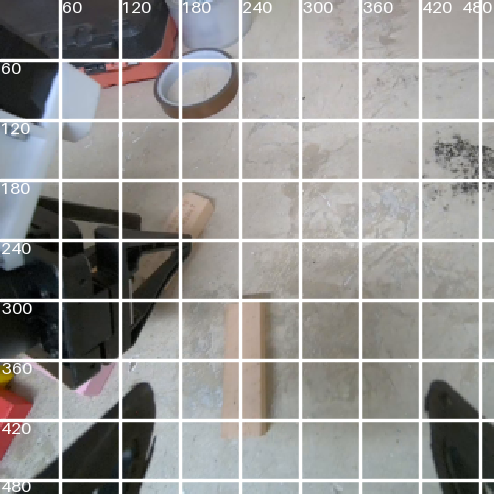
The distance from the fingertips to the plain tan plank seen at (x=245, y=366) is 10.6 cm.
